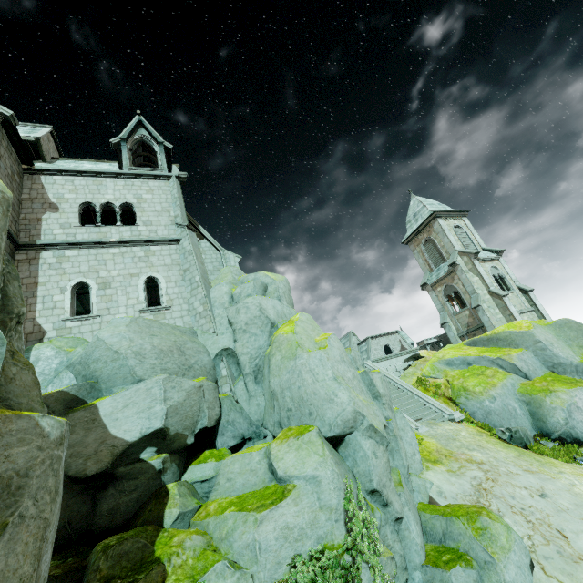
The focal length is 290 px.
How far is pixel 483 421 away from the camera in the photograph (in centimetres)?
1673

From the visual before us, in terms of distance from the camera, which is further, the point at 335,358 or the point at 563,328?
the point at 563,328

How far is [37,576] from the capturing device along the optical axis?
3129mm

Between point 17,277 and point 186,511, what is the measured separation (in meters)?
7.06

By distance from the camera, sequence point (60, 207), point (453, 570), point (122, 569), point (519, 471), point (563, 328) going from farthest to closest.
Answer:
1. point (563, 328)
2. point (60, 207)
3. point (519, 471)
4. point (453, 570)
5. point (122, 569)

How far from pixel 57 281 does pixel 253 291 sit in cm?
931

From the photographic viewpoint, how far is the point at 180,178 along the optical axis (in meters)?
19.4

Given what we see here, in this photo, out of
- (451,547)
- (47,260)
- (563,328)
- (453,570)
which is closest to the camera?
(453,570)

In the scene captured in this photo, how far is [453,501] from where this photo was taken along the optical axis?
33.2 feet

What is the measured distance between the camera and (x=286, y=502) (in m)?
7.12

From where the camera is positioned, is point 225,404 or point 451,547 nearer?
point 451,547

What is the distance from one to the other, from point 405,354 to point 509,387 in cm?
752

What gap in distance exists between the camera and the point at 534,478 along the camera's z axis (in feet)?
35.9

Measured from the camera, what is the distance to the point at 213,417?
10898 mm

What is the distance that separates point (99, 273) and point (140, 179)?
713 cm

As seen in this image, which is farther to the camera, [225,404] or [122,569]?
[225,404]

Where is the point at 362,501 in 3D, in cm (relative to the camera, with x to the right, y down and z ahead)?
(184, 548, 761)

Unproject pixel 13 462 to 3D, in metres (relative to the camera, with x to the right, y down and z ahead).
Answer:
(-3.11, 1.91, 3.26)

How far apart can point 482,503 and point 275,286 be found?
38.9 feet

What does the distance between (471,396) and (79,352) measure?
20334 millimetres

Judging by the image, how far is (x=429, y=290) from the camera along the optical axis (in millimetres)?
32875

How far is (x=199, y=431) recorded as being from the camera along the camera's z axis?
10406mm

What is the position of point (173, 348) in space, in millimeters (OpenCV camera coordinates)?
(-4711, 2274, 11641)
